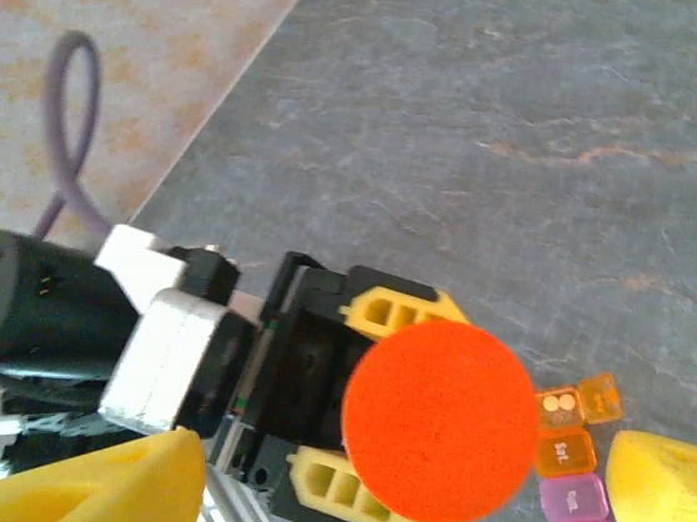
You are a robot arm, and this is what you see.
Prompt: Does reaching the containers at pixel (572, 475) mean moving the hand left or right?
Response: Right.

Prompt: If the gripper moves 7 cm in the direction it points, is it still short of the shut orange lid at pixel (565, 451), or not? Return a boolean.
Response: True

Prompt: fingertips—the pink lids at pixel (577, 500) distance? (in cm)
Response: Roughly 27.4 cm.

Prompt: Looking at this frame, how far are the fingertips from the cap at pixel (440, 421)? (in cm)
Response: Roughly 2.6 cm.

Prompt: Up or down in my own frame, to aim at the containers at pixel (572, 475)?
Response: Down.

Prompt: With respect to the gripper, is the shut orange lid at pixel (565, 451) located on the left or on the right?
Response: Right.

Prompt: Tell me how much farther the gripper must advance to line up with the containers at pixel (572, 475). (in cm)
Response: Roughly 16.1 cm.

